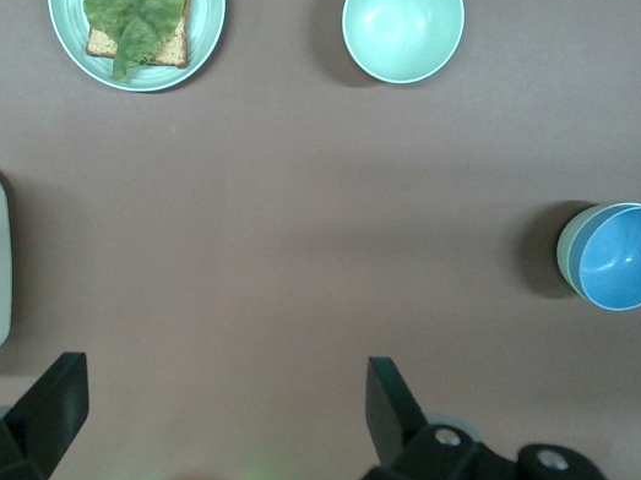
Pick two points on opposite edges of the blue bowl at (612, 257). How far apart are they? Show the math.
Real size ≈ 12.5 cm
Edge pixels: (600, 206), (600, 306)
Size in pixels = 306 - 206 = 100 px
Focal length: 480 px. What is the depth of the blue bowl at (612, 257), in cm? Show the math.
Distance = focal length × real size / size in pixels = 480 × 12.5 / 100 = 60.0 cm
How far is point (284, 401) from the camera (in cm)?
67.1
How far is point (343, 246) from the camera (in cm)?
62.6
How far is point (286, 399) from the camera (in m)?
0.671
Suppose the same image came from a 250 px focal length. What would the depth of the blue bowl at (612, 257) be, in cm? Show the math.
Distance = focal length × real size / size in pixels = 250 × 12.5 / 100 = 31.2 cm
